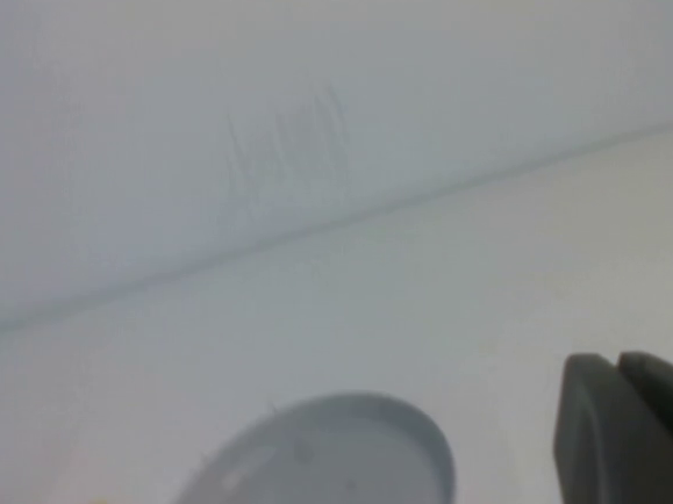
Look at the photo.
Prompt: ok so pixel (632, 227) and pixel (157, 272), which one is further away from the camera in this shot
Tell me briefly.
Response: The farther one is pixel (157, 272).

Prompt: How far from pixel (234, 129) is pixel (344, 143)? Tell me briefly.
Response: Just about 0.105 metres.

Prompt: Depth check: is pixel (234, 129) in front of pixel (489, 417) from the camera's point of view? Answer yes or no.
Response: no

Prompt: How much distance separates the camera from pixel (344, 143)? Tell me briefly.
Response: Maybe 0.672 metres.

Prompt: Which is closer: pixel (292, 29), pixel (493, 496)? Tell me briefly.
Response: The nearer one is pixel (493, 496).

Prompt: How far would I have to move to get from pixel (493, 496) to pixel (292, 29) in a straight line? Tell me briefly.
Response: Roughly 0.425 metres in a straight line.

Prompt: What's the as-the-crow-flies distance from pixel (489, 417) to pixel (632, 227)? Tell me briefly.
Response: I'd say 0.237 metres.

